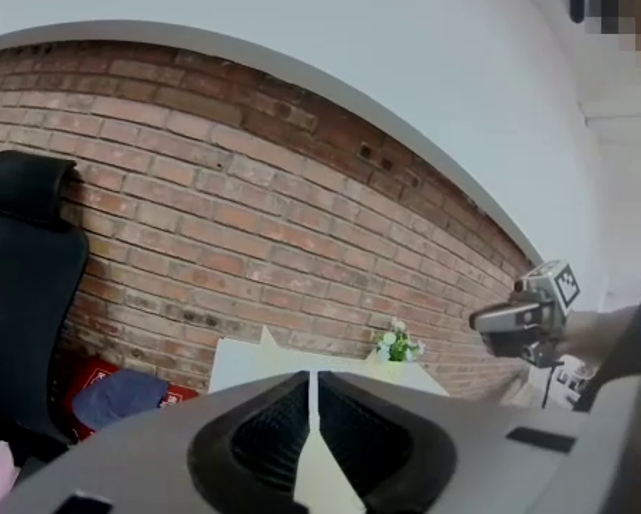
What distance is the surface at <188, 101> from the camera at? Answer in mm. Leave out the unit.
406
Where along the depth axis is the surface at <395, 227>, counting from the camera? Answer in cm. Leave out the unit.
65.1
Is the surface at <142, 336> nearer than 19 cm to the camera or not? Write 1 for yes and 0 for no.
0
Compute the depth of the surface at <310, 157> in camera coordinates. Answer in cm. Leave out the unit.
53.0
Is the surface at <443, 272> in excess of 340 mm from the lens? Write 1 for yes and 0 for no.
1
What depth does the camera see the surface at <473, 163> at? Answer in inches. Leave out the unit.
20.6
